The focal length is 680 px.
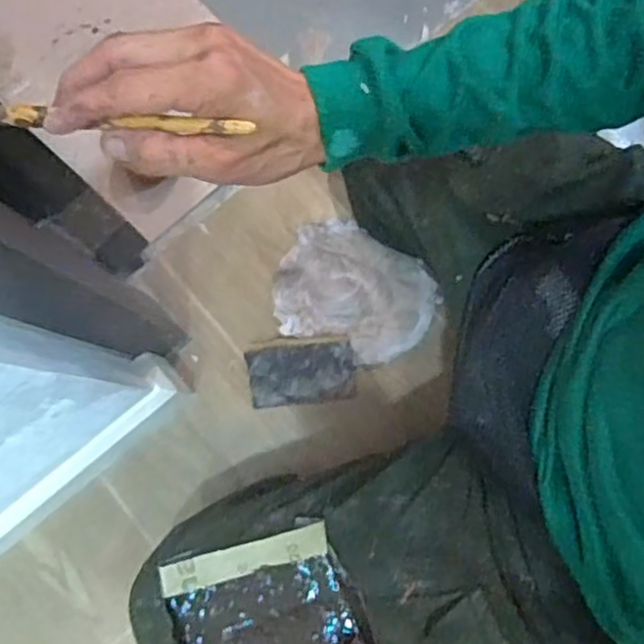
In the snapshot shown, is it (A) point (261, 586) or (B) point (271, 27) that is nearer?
(A) point (261, 586)

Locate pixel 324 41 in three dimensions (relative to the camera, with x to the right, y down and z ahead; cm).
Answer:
(0.5, -36.0, 85.6)

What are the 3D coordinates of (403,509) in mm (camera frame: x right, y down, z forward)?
(65, 143, 531)

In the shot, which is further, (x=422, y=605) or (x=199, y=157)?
(x=422, y=605)

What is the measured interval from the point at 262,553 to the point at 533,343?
0.257m

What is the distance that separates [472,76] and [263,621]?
0.302 meters

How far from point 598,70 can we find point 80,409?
46.2 cm

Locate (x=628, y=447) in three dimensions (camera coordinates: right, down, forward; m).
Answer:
(0.178, 0.072, 0.389)

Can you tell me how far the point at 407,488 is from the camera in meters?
0.540

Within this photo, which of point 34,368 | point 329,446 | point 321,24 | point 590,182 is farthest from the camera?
point 321,24

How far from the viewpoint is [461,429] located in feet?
1.740

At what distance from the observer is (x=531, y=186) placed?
54.0cm

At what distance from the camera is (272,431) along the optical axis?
77.8 centimetres

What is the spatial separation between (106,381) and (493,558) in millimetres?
333

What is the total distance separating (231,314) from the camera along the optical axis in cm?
79.6

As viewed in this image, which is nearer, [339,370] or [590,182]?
[590,182]

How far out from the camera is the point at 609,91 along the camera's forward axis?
35.9 centimetres

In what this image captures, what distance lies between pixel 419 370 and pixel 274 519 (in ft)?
0.906

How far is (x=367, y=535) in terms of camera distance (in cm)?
52.4

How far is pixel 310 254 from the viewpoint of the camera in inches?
30.50

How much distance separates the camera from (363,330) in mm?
775

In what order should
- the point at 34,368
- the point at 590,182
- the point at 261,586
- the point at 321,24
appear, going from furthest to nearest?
the point at 321,24 > the point at 590,182 > the point at 34,368 > the point at 261,586

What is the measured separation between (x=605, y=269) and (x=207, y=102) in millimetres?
295
